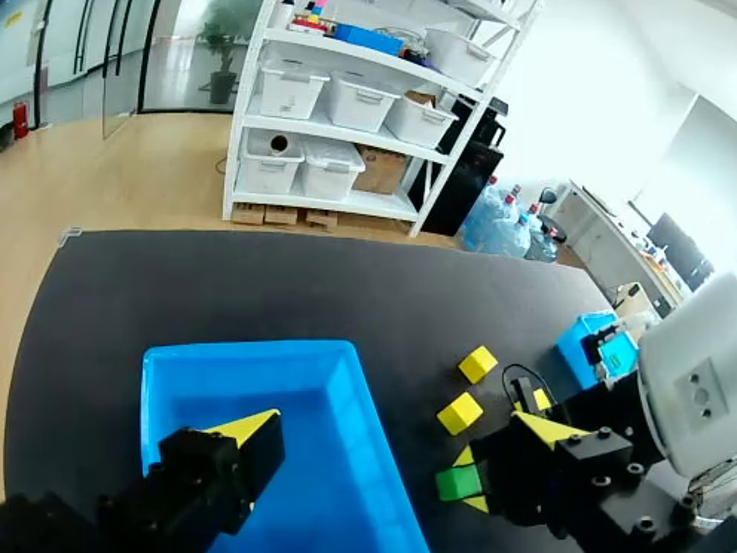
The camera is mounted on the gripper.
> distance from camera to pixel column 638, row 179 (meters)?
Approx. 2.421 m
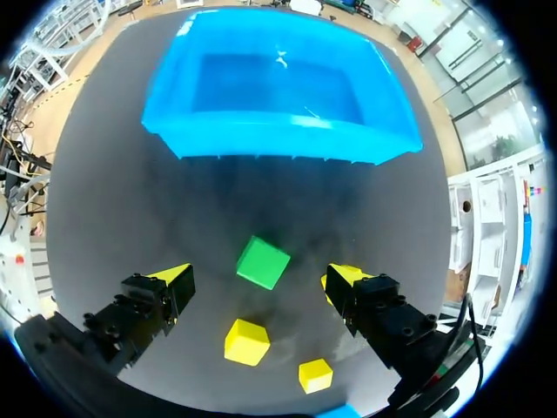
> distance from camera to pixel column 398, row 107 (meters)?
Approx. 0.134 m
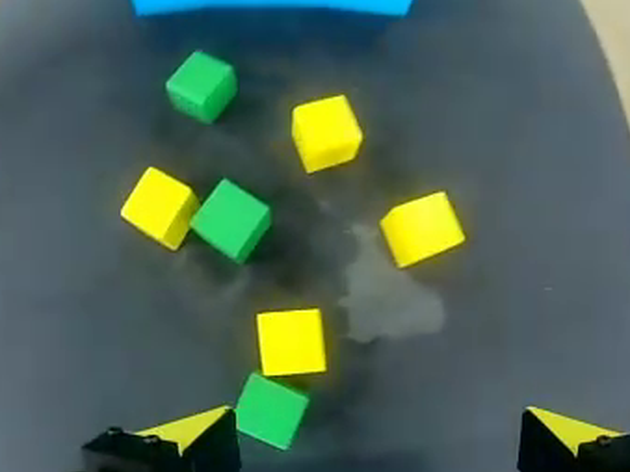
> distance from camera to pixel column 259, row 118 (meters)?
Approx. 0.242 m
